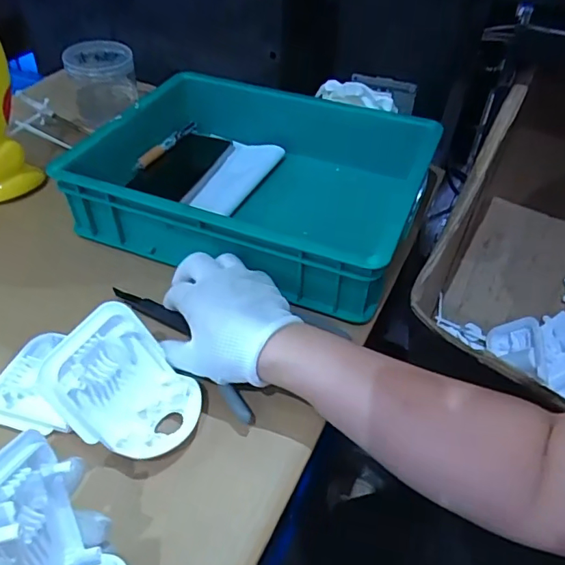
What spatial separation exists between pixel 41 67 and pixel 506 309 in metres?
0.889

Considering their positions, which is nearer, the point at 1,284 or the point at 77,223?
the point at 1,284

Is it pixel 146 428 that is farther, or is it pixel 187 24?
pixel 187 24

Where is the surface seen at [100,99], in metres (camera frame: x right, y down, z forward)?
(-0.240, -0.242, 0.684)

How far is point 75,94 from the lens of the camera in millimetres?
670

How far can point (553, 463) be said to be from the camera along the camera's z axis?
0.330 meters

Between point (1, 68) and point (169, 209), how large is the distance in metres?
0.257

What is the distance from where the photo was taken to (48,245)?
0.513 m

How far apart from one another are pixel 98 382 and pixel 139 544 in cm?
11.0

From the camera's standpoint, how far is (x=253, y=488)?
1.193 ft

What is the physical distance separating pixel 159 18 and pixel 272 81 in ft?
0.580

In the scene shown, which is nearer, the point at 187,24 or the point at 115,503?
the point at 115,503

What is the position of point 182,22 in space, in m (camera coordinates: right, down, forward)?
(-0.134, -0.351, 0.698)

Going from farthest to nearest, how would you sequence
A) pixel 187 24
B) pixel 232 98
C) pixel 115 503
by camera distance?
pixel 187 24
pixel 232 98
pixel 115 503

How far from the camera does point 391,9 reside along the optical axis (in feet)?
2.268

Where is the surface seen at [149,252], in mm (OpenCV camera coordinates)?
(-133, -30, 515)

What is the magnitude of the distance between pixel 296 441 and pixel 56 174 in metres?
0.326

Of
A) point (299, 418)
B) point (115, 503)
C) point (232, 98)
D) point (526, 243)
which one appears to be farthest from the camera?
point (526, 243)

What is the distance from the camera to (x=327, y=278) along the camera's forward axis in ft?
1.484

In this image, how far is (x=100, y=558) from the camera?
0.943ft

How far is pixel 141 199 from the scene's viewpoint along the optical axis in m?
0.459

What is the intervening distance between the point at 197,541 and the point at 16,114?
570mm

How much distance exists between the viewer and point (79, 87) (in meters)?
0.666
